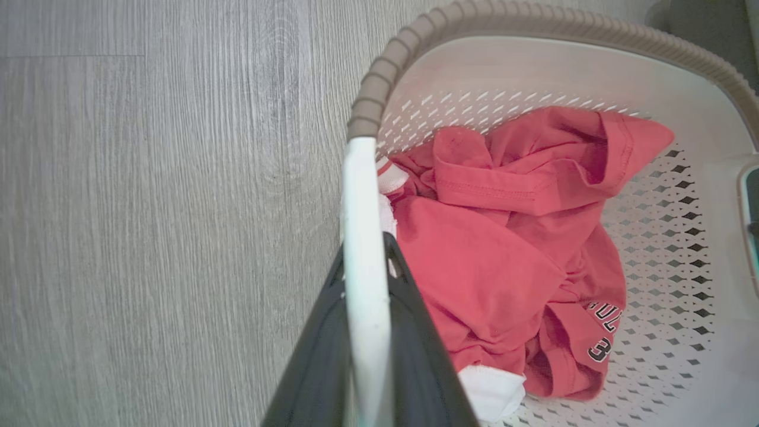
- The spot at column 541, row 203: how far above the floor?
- approximately 0.092 m
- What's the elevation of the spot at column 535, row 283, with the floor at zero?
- approximately 0.093 m
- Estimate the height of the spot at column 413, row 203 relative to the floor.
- approximately 0.076 m
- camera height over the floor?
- approximately 0.250 m
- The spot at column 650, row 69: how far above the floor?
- approximately 0.147 m
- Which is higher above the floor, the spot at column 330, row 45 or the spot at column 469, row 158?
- the spot at column 469, row 158
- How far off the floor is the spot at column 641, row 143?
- approximately 0.125 m
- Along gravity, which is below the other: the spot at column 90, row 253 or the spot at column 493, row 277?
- the spot at column 90, row 253
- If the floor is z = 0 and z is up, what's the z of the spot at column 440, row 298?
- approximately 0.088 m
